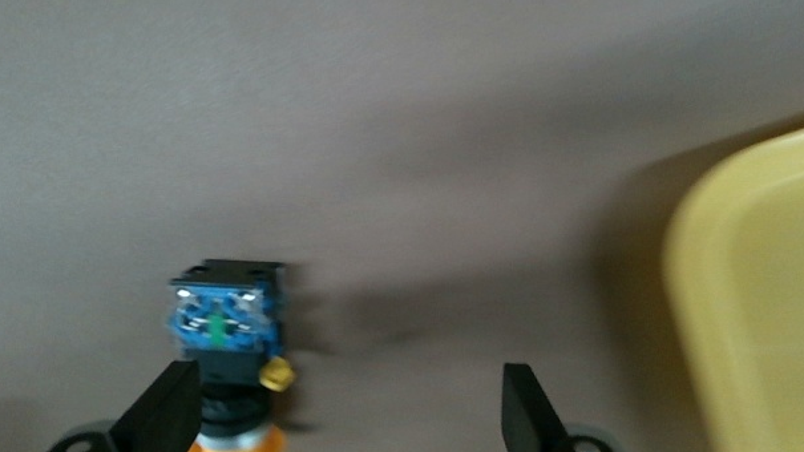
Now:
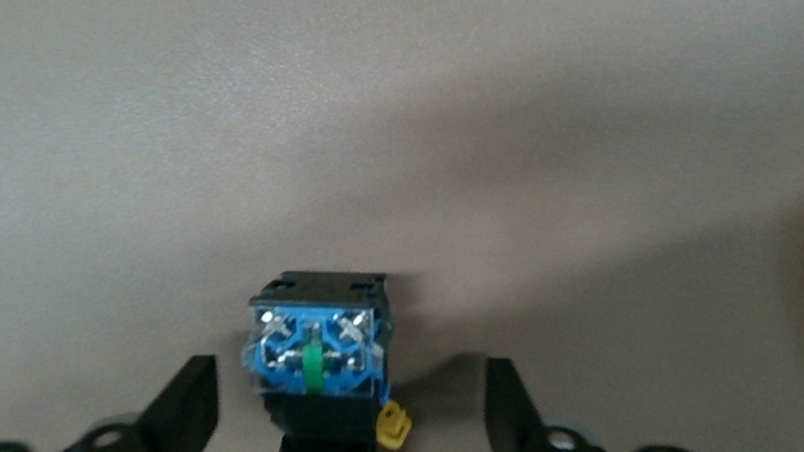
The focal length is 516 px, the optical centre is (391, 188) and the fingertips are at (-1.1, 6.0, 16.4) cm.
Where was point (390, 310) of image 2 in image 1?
[281, 290]
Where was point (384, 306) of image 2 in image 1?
[274, 287]
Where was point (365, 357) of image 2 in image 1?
[255, 324]
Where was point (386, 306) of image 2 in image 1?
[275, 287]
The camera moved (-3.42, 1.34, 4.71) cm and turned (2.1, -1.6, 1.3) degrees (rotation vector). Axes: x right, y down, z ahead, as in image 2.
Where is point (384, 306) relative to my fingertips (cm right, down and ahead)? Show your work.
Match in image 1: (274, 287)
Lens distortion: small
Corrected for the turn = (274, 287) rotated by (-2.1, 1.6, -1.3) degrees = (291, 309)
Parallax in x = 291 − 384 = -93 px
Pixels from centre = 291 − 391 = -100 px
Depth = (focal length × move right − pixels from centre × move ahead) ÷ parallax = (516 × (-3.42) − (-100) × 4.71) ÷ (-93) = (-1764.72 − (-471)) ÷ (-93) = -1293.72 ÷ (-93) = 13.9 cm
Right of the camera = (x − centre x) × depth ÷ focal length = (384 − 391) × 13.9 ÷ 516 = -0.2 cm
Down from the camera = (y − centre y) × depth ÷ focal length = (306 − 188) × 13.9 ÷ 516 = 3.2 cm
From the fingertips = (right, down, depth) − fingertips = (-0.2, 3.2, 13.9) − (-1.1, 6.0, 16.4) = (0.9, -2.8, -2.5) cm
Between the fingers? no
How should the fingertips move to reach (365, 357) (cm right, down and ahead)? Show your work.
Match in image 1: (255, 324)
Lens distortion: small
Corrected for the turn = (255, 324) rotated by (-2.1, 1.6, -1.3) degrees = (272, 346)
Parallax in x = 272 − 365 = -93 px
Pixels from centre = 272 − 391 = -119 px
Depth = (focal length × move right − pixels from centre × move ahead) ÷ parallax = (516 × (-3.42) − (-119) × 4.71) ÷ (-93) = (-1764.72 − (-560.49)) ÷ (-93) = -1204.23 ÷ (-93) = 12.9 cm
Right of the camera = (x − centre x) × depth ÷ focal length = (365 − 391) × 12.9 ÷ 516 = -0.7 cm
Down from the camera = (y − centre y) × depth ÷ focal length = (357 − 188) × 12.9 ÷ 516 = 4.2 cm
From the fingertips = (right, down, depth) − fingertips = (-0.7, 4.2, 12.9) − (-1.1, 6.0, 16.4) = (0.4, -1.8, -3.5) cm
Between the fingers? no
